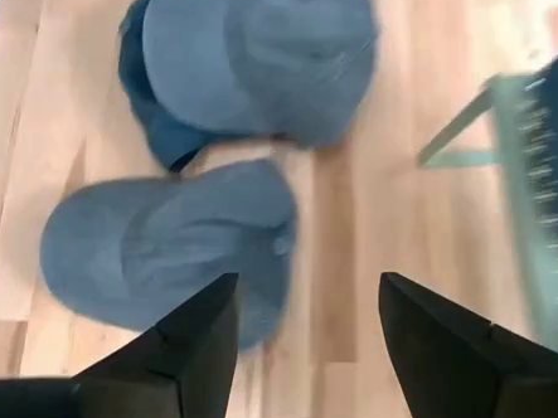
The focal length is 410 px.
Q: If the robot collected items in top-down order as shown in the photo, which of the brim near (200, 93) or the grey hat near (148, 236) would be collected earlier?
A: the brim
Q: If you cut the picture in two and binned the half with the grey hat, which half, left or right, did you bin?
A: left
Q: To drag a selection box from the center of the brim to the center of the grey hat in top-origin pixel coordinates, would the y displacement be negative or positive?
A: positive
